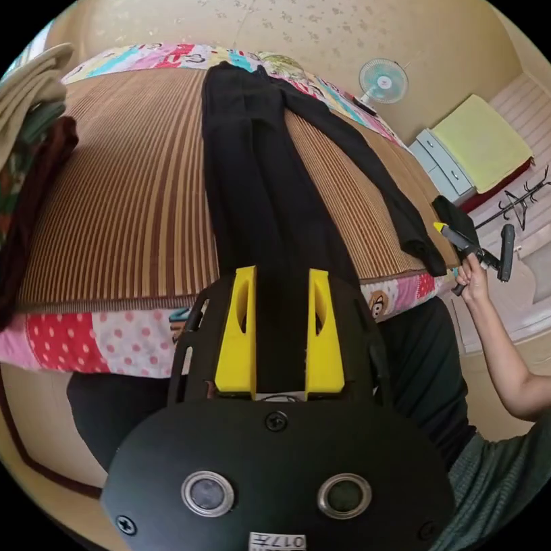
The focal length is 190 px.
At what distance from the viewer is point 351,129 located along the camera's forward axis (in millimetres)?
606

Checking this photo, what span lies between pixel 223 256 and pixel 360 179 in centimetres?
47.9

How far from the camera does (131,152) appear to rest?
24.5cm

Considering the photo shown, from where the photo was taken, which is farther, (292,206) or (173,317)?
(292,206)

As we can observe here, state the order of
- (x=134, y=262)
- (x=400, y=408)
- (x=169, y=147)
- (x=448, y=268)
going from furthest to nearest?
1. (x=448, y=268)
2. (x=400, y=408)
3. (x=169, y=147)
4. (x=134, y=262)

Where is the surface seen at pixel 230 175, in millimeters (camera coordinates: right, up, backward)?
(-76, 164, -287)

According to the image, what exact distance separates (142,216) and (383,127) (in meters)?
1.75

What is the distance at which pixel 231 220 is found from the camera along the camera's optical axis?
26.3cm

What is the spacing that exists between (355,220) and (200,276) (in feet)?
1.12

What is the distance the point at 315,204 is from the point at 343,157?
339 mm

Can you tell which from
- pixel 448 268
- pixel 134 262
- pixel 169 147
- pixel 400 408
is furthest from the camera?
pixel 448 268

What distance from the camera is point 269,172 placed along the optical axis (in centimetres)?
32.6

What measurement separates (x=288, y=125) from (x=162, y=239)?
0.52 meters

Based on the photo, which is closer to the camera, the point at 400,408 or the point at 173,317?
the point at 173,317

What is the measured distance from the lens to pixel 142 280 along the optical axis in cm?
19.1

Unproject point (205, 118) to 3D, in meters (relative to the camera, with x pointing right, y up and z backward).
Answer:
(-0.168, 0.363, -0.338)

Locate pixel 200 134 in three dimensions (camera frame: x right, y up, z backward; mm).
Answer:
(-163, 299, -323)

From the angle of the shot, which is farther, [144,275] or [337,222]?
[337,222]

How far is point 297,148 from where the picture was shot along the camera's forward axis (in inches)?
16.93

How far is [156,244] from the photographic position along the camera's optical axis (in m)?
0.21

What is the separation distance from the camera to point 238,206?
10.69 inches

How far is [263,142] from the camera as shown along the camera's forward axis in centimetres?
35.3

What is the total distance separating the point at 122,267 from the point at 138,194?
0.12 m
